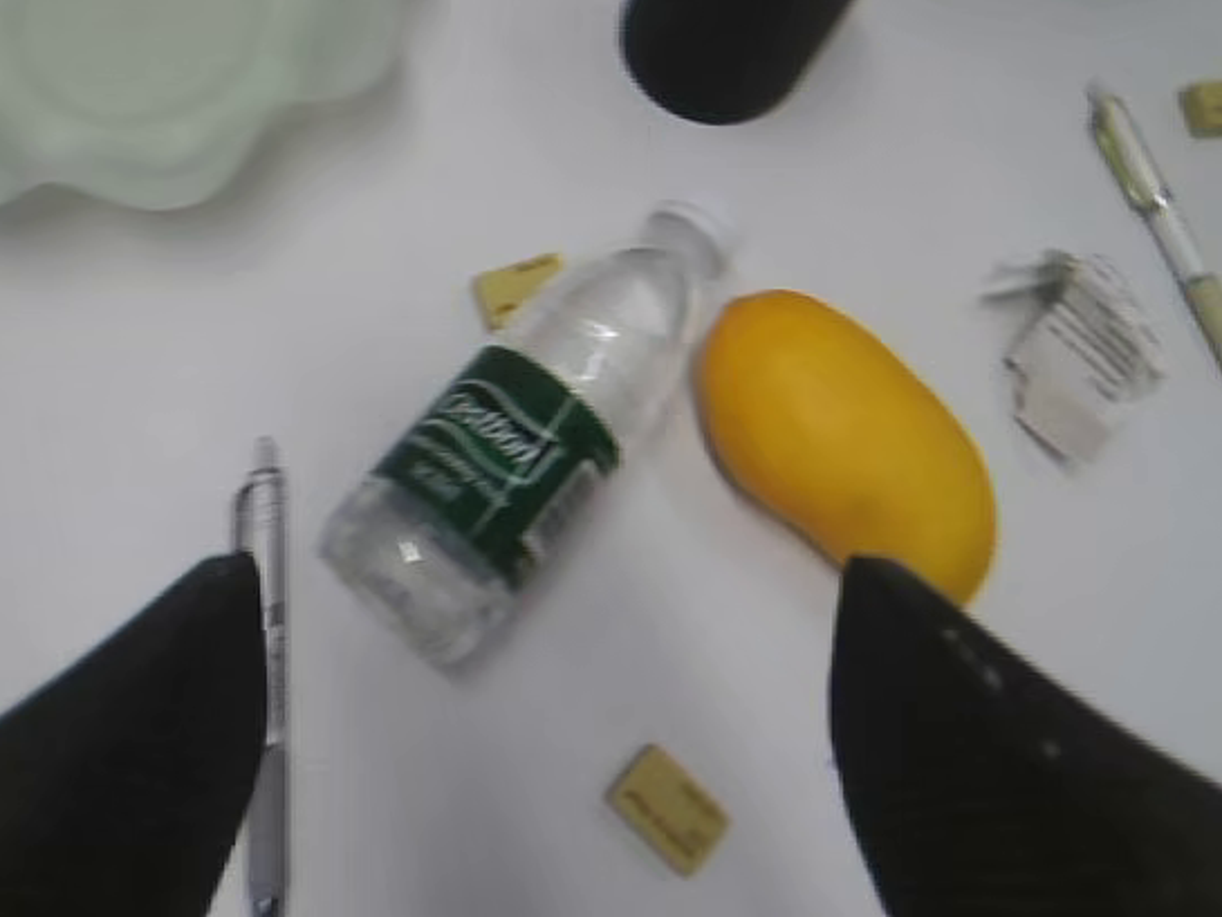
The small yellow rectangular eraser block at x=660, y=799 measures two centimetres across.
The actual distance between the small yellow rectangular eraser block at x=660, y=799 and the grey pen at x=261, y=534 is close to fifteen centimetres.
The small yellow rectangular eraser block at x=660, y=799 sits thirty-four centimetres from the camera.
